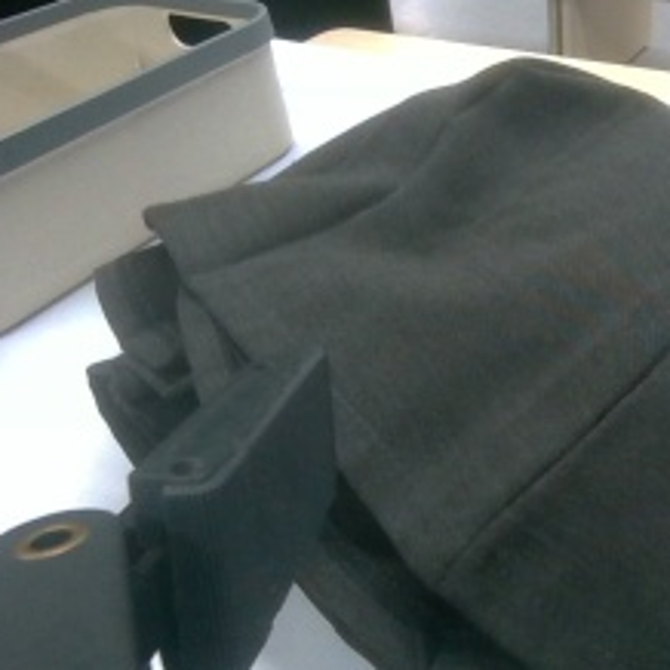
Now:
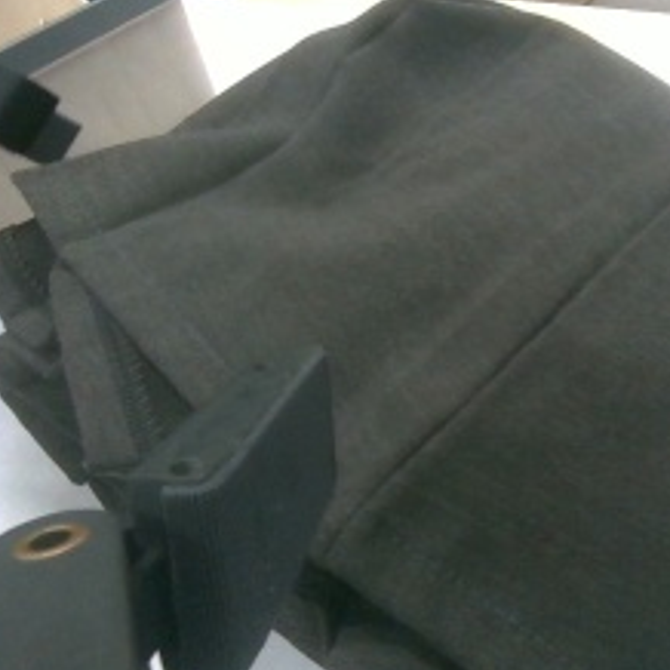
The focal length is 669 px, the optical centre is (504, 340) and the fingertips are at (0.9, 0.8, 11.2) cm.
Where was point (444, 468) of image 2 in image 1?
[549, 508]
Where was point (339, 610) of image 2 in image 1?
[438, 636]
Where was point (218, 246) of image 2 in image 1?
[333, 286]
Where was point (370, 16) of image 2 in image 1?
[477, 81]
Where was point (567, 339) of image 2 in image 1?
[661, 394]
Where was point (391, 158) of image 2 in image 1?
[491, 213]
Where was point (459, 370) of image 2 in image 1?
[562, 417]
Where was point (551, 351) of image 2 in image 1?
[647, 405]
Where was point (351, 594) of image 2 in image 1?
[458, 622]
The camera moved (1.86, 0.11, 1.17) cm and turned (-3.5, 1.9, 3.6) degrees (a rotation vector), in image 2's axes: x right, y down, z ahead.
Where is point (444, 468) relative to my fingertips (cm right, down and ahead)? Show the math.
Match in image 1: (549, 508)
Lens distortion: small
Without the rotation = (549, 508) rotated by (3.5, -1.9, -3.6) degrees = (535, 463)
Shift in x = 535 - 444 = 91 px
Pixels from centre = 535 - 504 = 31 px
Depth = (focal length * move right - pixels from centre * move ahead) / shift = (669 * 1.86 - 31 * 1.17) / 91 = (1244.34 - 36.27) / 91 = 1208.07 / 91 = 13.3 cm
Right of the camera = (x - centre x) * depth / focal length = (444 - 504) * 13.3 / 669 = -1.2 cm
Down from the camera = (y - centre y) * depth / focal length = (468 - 340) * 13.3 / 669 = 2.5 cm
From the fingertips = (right, down, depth) - fingertips = (-1.2, 2.5, 13.3) - (0.9, 0.8, 11.2) = (-2.1, 1.7, 2.1) cm
Is that point where the fingertips would close? no
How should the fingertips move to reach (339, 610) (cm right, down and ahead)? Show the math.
Match in image 1: (438, 636)
Lens distortion: small
Without the rotation = (438, 636) rotated by (3.5, -1.9, -3.6) degrees = (435, 593)
Shift in x = 435 - 339 = 96 px
Pixels from centre = 435 - 504 = -69 px
Depth = (focal length * move right - pixels from centre * move ahead) / shift = (669 * 1.86 - (-69) * 1.17) / 96 = (1244.34 - (-80.73)) / 96 = 1325.07 / 96 = 13.8 cm
Right of the camera = (x - centre x) * depth / focal length = (339 - 504) * 13.8 / 669 = -3.4 cm
Down from the camera = (y - centre y) * depth / focal length = (610 - 340) * 13.8 / 669 = 5.6 cm
From the fingertips = (right, down, depth) - fingertips = (-3.4, 5.6, 13.8) - (0.9, 0.8, 11.2) = (-4.3, 4.8, 2.6) cm
Is that point where the fingertips would close? no
